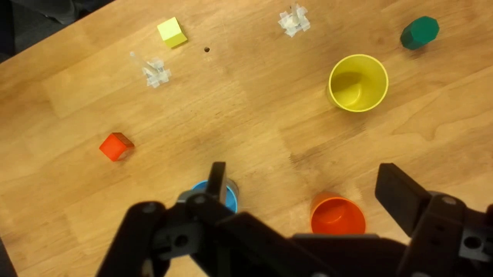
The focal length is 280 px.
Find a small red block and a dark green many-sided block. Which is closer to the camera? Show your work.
Small red block: pixel (117, 146), depth ≈ 48.0 cm
Dark green many-sided block: pixel (420, 33), depth ≈ 41.2 cm
Compare the depths: 41.2 < 48.0
Closer to the camera: dark green many-sided block
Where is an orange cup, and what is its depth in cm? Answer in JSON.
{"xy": [336, 214], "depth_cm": 47.1}
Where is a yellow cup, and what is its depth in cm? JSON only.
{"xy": [358, 79], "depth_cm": 45.6}
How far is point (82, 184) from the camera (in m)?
0.522
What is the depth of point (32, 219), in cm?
53.6
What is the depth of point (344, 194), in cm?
47.2
